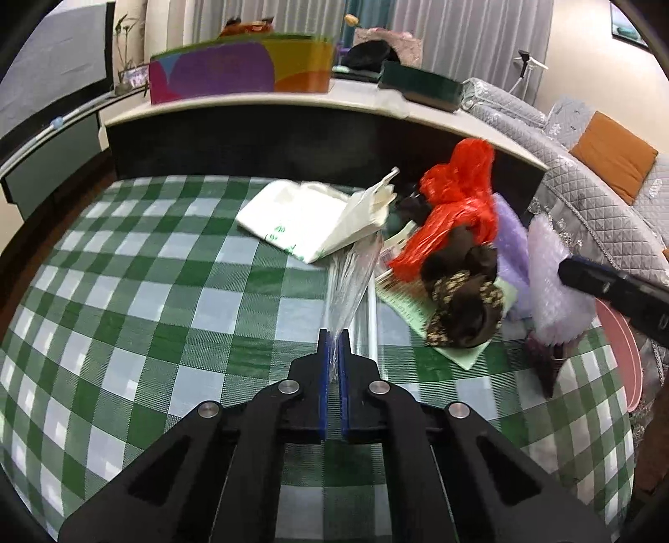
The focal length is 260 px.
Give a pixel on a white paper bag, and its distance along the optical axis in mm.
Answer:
(310, 217), 227 mm

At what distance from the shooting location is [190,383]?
12.4cm

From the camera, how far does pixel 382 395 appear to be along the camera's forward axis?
7.5 centimetres

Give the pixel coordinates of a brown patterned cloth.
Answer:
(464,305)

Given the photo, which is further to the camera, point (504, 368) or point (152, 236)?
point (152, 236)

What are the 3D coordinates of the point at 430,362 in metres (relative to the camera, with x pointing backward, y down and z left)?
(-0.154, 0.059, -0.063)

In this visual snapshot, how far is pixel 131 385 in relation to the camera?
0.112 meters

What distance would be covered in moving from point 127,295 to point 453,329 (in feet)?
0.790

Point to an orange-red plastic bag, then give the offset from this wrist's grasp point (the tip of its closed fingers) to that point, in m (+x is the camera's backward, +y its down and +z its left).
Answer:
(456, 205), offset (-0.052, -0.088, -0.096)

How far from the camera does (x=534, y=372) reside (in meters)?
0.150

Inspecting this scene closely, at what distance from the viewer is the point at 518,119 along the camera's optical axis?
1.172 meters

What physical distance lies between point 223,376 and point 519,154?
36.4 cm

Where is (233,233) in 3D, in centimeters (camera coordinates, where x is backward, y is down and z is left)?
(-21.4, -3.5, 9.0)

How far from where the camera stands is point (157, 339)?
13.7cm

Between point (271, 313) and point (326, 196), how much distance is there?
0.139m

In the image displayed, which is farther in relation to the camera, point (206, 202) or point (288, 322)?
point (206, 202)

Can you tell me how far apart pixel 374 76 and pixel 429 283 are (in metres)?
0.605

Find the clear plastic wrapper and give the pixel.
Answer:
[351,280]

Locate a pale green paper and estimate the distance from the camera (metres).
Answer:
(418, 309), 0.180 metres

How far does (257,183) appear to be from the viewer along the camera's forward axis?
10.58 inches

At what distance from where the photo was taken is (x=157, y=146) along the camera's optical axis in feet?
0.767

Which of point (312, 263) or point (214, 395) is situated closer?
point (214, 395)
